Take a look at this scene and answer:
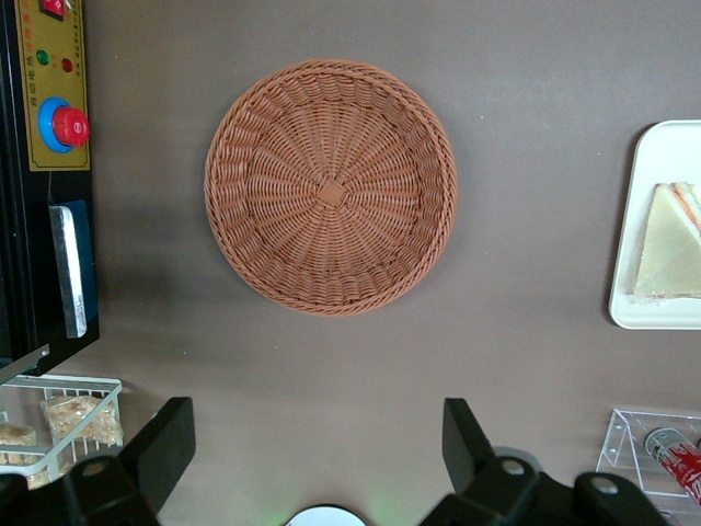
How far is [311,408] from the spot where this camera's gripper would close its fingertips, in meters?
0.499

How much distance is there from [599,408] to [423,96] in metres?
0.502

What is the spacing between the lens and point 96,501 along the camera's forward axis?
3.67 inches

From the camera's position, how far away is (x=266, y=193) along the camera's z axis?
21.05 inches

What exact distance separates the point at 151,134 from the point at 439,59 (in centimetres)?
36.2

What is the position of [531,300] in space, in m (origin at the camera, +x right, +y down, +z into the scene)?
(0.240, 0.043, 0.571)

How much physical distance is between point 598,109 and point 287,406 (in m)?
0.570

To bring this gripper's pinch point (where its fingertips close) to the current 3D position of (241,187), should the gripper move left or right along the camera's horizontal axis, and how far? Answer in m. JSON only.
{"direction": "left", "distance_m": 0.128}

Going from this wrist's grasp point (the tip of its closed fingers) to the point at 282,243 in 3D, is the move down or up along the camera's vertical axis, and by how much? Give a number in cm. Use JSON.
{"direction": "up", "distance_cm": 8.5}

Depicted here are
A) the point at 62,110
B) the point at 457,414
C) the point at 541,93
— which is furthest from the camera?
the point at 541,93

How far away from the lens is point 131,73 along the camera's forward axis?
509 mm

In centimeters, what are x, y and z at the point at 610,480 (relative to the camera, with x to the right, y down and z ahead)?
(5.8, 4.8, 9.6)

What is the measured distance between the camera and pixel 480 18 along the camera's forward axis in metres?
0.477

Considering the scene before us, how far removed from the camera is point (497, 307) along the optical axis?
22.66 inches

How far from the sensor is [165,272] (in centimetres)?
58.0

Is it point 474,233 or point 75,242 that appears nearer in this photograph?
point 75,242

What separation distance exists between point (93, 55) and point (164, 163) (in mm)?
145

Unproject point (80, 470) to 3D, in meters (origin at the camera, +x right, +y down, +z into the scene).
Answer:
(-0.066, 0.049, 0.102)

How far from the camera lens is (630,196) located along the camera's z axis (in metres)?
0.520

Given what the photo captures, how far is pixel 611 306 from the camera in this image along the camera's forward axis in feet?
1.837

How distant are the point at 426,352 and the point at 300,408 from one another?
0.207 m

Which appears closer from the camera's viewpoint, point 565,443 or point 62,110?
point 62,110

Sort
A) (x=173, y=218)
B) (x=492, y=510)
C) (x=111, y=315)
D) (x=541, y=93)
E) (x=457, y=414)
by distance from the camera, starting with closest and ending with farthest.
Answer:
(x=492, y=510) → (x=457, y=414) → (x=541, y=93) → (x=173, y=218) → (x=111, y=315)

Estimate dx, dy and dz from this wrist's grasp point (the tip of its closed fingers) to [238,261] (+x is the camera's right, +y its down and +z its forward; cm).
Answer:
(-12.9, -6.1, 35.6)

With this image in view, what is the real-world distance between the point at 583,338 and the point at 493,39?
1.321ft

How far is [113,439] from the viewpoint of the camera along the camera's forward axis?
612 millimetres
